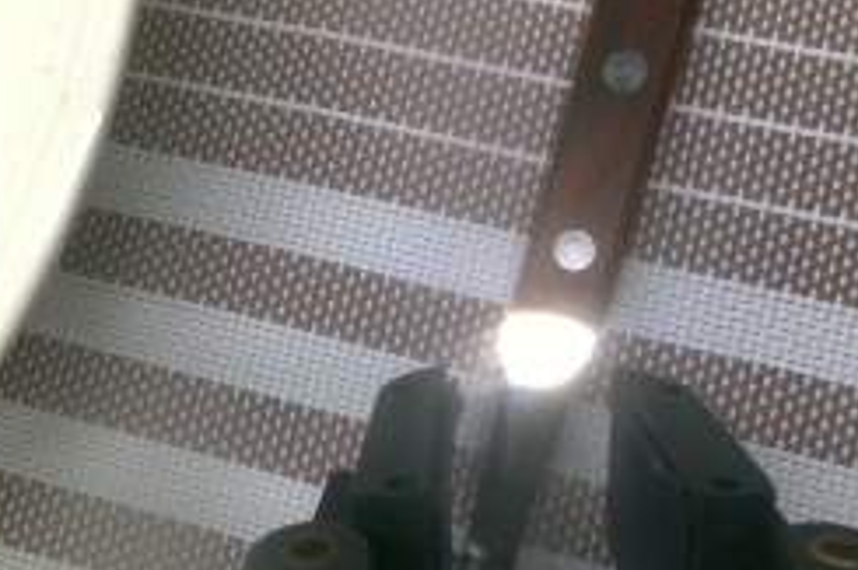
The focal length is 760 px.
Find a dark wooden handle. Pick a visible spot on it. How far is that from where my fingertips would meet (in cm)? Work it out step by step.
Where the fingertips would meet: at (524, 428), depth ≈ 11.2 cm
Dark wooden handle: at (642, 12), depth ≈ 10.9 cm
Ahead = object depth − fingertip depth = 10.9 − 11.2 = -0.3 cm
Right of the fingertips ≈ 1.7 cm
Down from the fingertips ≈ -6.0 cm
Straight-line distance = √(ahead² + right² + down²) = √((-0.3)² + 1.7² + (-6.0)²) = 6.2 cm
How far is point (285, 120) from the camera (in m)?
0.12
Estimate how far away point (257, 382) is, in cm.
11.8
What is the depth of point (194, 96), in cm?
12.3
